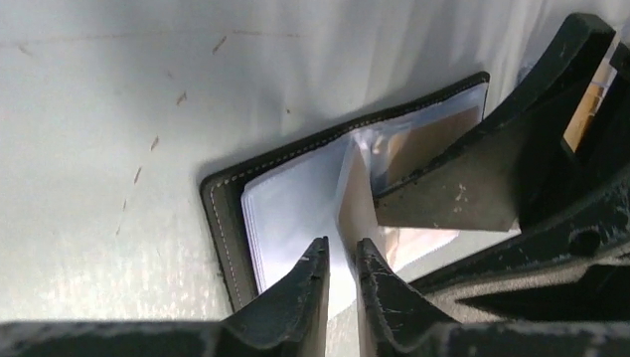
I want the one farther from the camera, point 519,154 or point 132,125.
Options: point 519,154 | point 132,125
point 519,154
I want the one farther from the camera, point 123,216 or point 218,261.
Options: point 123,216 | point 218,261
point 218,261
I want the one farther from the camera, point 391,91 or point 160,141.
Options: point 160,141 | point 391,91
point 391,91
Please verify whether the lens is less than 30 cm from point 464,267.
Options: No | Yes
Yes
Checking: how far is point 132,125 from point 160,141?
1.0 cm.
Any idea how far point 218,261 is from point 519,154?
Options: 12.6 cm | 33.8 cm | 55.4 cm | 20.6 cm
12.6 cm
